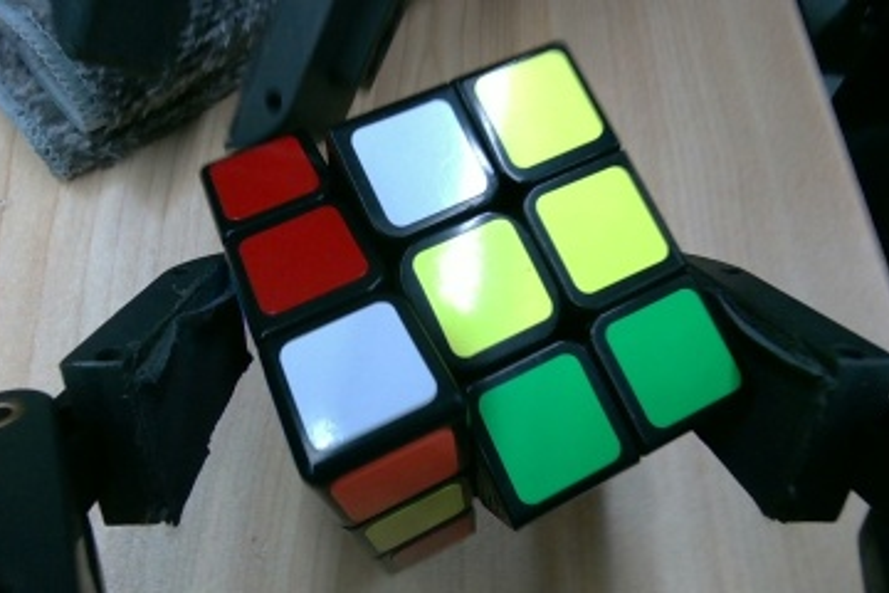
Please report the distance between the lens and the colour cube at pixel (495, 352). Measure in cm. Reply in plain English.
Around 6.0 centimetres.

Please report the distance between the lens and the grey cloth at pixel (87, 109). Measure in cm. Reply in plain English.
Around 12.7 centimetres.

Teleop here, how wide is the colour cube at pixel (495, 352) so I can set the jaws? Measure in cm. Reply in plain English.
Somewhere near 5.0 centimetres.

